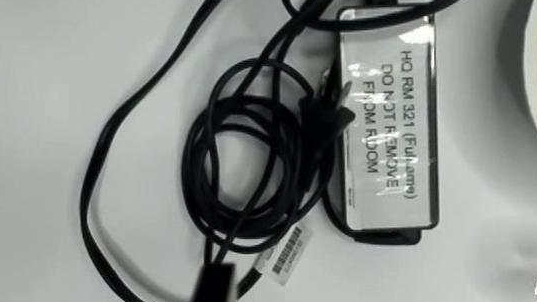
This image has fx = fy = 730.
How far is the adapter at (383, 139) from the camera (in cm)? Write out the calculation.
True size ≈ 9.5 cm
Edge pixels: (382, 29), (385, 229)
Size in the image = √((385 − 382)² + (229 − 29)²) = 200 px
Depth = focal length × true size ÷ size in the image = 730 × 9.5 ÷ 200 = 34.7 cm
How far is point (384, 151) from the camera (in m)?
0.352
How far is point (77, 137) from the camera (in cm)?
38.8
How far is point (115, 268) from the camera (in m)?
0.393
